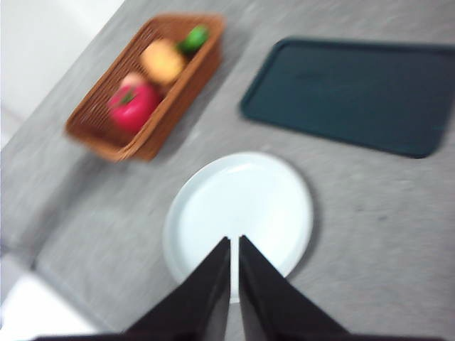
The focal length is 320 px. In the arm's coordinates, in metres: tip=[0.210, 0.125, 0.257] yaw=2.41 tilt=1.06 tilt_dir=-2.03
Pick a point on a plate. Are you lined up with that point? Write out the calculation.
Plate: pixel (247, 193)
Spot straight below the gripper: (340, 337)
Gap right in the picture ≈ -0.082 m
Gap up in the picture ≈ 0.165 m
Picture right, in the arm's axes = (cos(yaw), sin(yaw)) = (cos(2.41), sin(2.41)) = (-0.744, 0.668)
Picture up, in the arm's axes = (-sin(yaw), cos(yaw)) = (-0.668, -0.744)
Move = gap right × picture right + gap up × picture up = -0.082 × (-0.744, 0.668) + 0.165 × (-0.668, -0.744) = (-0.049, -0.178) m
New position = tip + move = (0.210, 0.125) + (-0.049, -0.178) = (0.161, -0.053) m
Distance to move = √((-0.049)² + (-0.178)²) = 0.185 m
Lined up (within 0.02 m)? 0.185 ≥ 0.02, so no
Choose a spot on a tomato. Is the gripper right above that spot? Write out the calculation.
Tomato: pixel (131, 104)
Spot straight below the gripper: (340, 337)
Gap right in the picture ≈ -0.230 m
Gap up in the picture ≈ 0.312 m
Picture right, in the arm's axes = (cos(yaw), sin(yaw)) = (cos(2.41), sin(2.41)) = (-0.744, 0.668)
Picture up, in the arm's axes = (-sin(yaw), cos(yaw)) = (-0.668, -0.744)
Move = gap right × picture right + gap up × picture up = -0.230 × (-0.744, 0.668) + 0.312 × (-0.668, -0.744) = (-0.037, -0.386) m
New position = tip + move = (0.210, 0.125) + (-0.037, -0.386) = (0.173, -0.261) m
Distance to move = √((-0.037)² + (-0.386)²) = 0.388 m
Lined up (within 0.02 m)? 0.388 ≥ 0.02, so no
